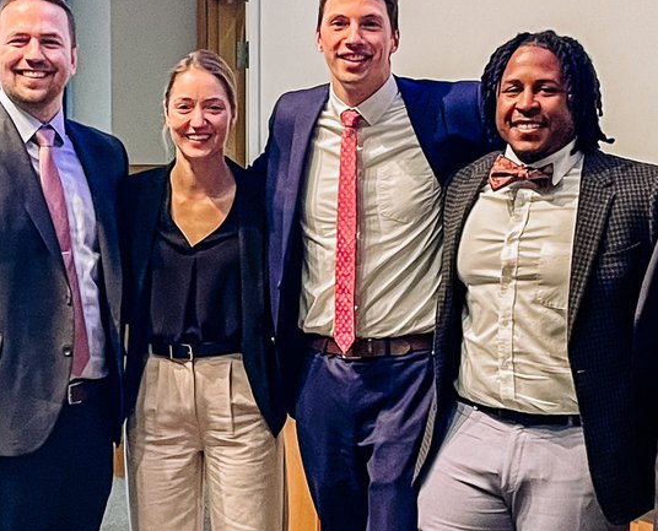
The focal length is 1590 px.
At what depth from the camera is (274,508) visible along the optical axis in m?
3.58

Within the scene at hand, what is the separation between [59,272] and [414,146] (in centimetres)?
80

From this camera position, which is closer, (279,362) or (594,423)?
(594,423)

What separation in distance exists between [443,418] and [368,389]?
195mm

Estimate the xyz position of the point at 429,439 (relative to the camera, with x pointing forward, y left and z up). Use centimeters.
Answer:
(325, -21, -36)

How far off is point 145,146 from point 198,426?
4043 millimetres

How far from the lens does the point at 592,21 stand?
399 cm

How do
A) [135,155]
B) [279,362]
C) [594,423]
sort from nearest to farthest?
[594,423], [279,362], [135,155]

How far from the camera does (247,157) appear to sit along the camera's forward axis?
22.1 feet

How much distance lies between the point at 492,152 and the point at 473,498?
2.45 feet

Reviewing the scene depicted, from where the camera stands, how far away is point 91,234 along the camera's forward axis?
11.5 feet

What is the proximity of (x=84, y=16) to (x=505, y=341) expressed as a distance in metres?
5.02

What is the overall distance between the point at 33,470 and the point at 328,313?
0.71 m

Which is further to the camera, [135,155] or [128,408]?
[135,155]

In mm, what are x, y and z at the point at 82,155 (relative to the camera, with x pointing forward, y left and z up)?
(3543, 543, 242)

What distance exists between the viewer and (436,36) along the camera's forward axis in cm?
466

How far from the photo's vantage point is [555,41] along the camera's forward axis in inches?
122

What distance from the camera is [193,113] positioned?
345 cm

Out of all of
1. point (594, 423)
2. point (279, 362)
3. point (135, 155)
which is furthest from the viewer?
point (135, 155)

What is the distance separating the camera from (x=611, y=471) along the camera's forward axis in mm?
2974

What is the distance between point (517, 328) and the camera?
10.1ft

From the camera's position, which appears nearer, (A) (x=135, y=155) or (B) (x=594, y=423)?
(B) (x=594, y=423)

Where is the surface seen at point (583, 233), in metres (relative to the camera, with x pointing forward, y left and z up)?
(3.01, -0.48, 0.06)
